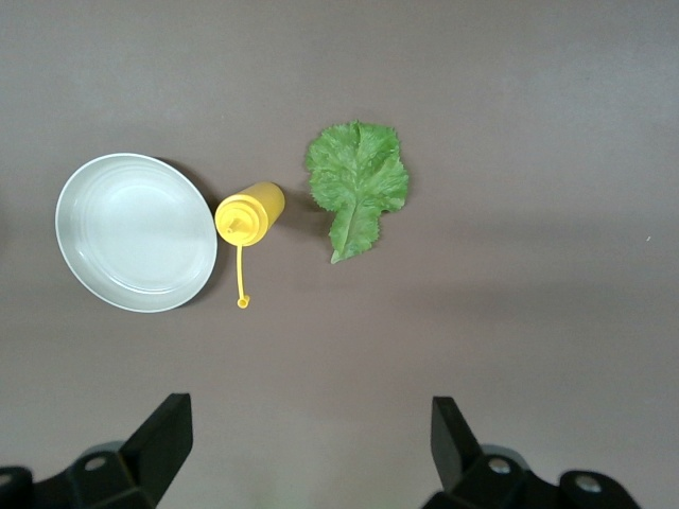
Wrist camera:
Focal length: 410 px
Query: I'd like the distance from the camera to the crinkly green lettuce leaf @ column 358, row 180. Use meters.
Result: 0.479 m
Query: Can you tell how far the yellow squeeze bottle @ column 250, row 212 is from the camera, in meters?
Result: 0.358 m
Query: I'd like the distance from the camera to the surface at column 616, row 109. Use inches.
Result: 18.0 in
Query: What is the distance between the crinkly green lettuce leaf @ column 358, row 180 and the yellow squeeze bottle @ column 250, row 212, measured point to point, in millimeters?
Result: 164 mm
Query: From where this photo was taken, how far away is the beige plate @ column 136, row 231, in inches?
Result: 20.2 in
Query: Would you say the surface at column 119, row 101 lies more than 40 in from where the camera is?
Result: nope
